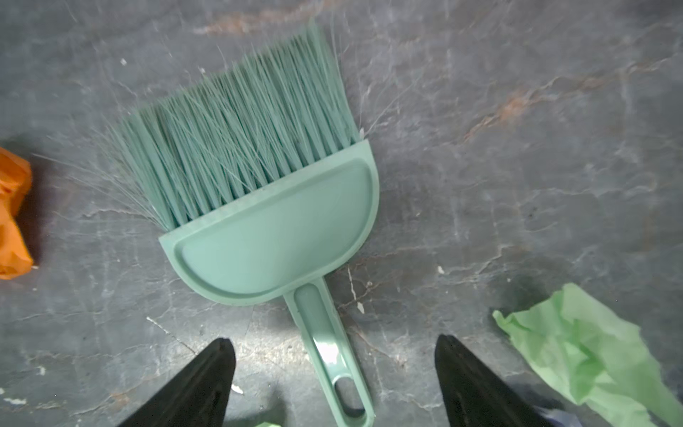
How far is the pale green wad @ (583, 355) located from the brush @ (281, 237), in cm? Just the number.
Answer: 15.8
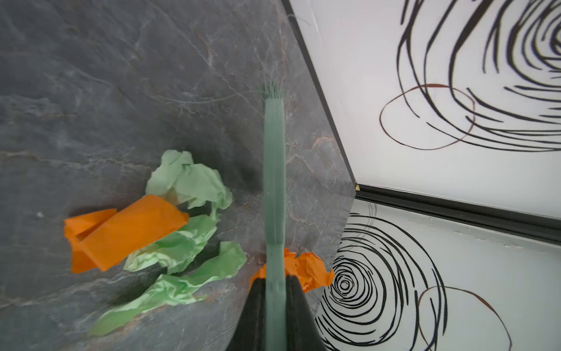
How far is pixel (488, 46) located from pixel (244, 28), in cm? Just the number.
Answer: 24.9
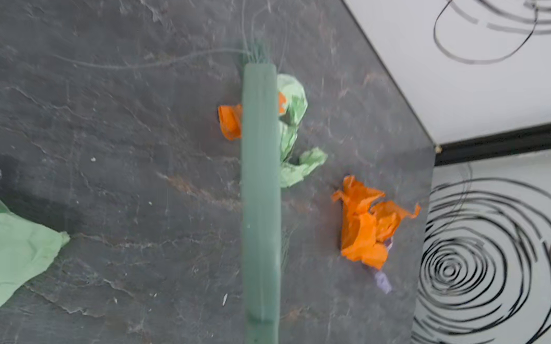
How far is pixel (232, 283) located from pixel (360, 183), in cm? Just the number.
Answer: 20.8
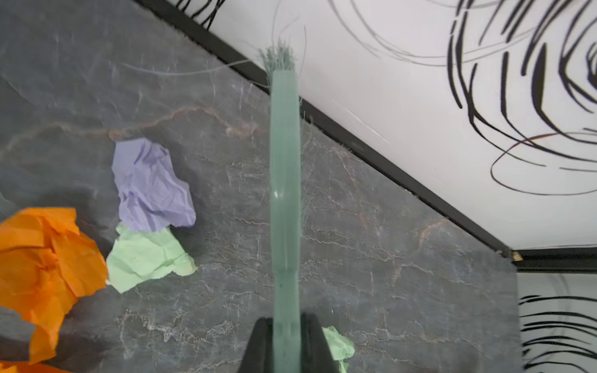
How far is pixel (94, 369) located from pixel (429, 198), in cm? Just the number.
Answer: 42.0
